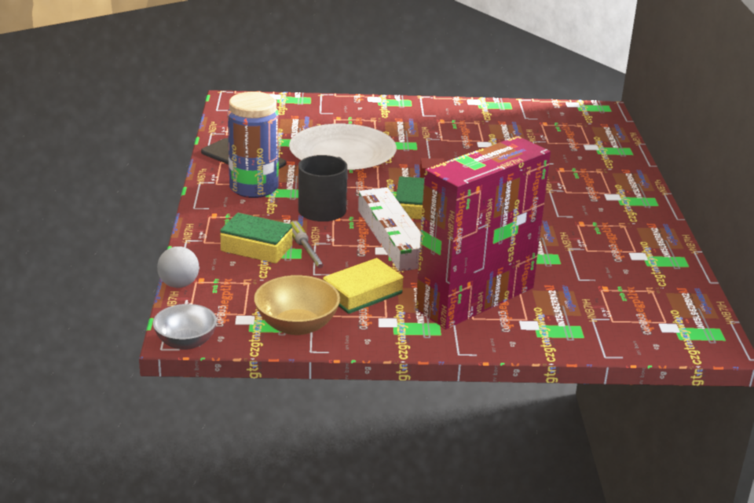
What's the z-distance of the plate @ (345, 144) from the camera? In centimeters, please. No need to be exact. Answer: 203
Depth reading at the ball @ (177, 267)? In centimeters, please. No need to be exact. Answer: 158
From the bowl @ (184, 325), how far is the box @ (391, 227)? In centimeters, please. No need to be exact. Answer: 36
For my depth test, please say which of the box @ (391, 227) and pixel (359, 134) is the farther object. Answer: pixel (359, 134)
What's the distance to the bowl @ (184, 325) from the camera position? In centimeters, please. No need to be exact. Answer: 152
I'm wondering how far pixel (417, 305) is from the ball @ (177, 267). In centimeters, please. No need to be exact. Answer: 33
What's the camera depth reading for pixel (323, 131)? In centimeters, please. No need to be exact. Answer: 205
